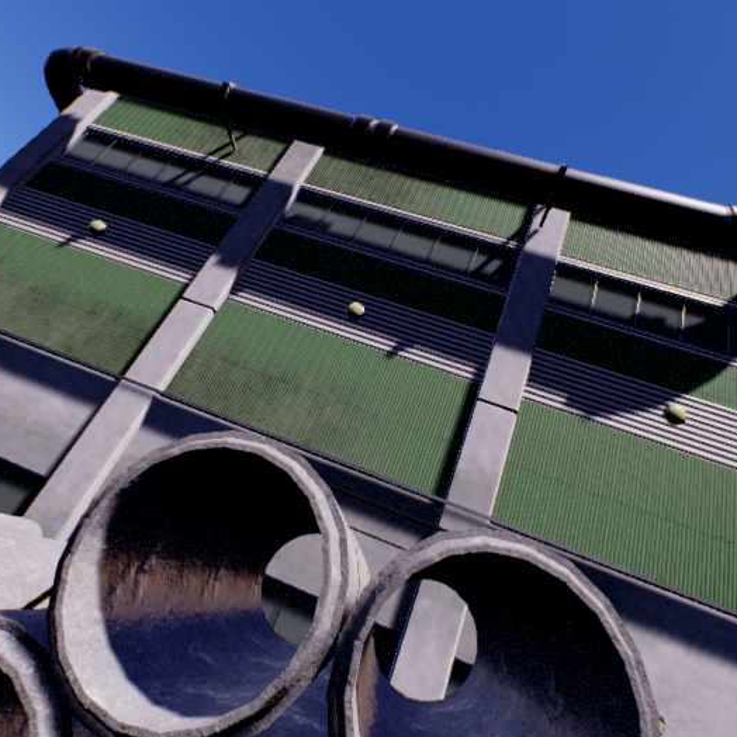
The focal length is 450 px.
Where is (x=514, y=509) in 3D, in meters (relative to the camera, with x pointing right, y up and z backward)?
(3.10, -2.98, -9.45)

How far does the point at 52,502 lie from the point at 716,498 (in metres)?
14.0

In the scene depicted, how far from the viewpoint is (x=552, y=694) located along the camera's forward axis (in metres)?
4.09

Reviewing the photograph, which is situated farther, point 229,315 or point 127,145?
point 127,145

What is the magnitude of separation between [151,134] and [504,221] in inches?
474

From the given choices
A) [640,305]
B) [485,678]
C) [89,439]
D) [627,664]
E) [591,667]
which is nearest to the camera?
[627,664]

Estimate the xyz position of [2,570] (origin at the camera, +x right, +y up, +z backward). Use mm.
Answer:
(-4074, -2244, -5248)

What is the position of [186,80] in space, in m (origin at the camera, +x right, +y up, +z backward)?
(-5.49, 8.73, -13.72)

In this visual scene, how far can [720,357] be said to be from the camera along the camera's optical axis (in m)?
10.9

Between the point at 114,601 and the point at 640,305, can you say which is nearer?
the point at 114,601

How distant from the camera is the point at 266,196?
44.4 ft

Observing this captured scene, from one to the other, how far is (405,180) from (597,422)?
9059 millimetres

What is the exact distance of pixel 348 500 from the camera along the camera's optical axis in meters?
9.68

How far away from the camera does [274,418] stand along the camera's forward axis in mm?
10571

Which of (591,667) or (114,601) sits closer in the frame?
(591,667)

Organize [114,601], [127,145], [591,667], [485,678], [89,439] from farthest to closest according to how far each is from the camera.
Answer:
[127,145]
[89,439]
[485,678]
[114,601]
[591,667]

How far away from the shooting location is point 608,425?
33.4 feet

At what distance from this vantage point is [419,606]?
8541 mm

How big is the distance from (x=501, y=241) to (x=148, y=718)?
1257 cm

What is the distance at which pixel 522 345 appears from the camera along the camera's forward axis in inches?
432

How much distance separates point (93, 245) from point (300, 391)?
7768mm

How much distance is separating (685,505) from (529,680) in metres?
6.84

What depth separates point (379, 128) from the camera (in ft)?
40.7
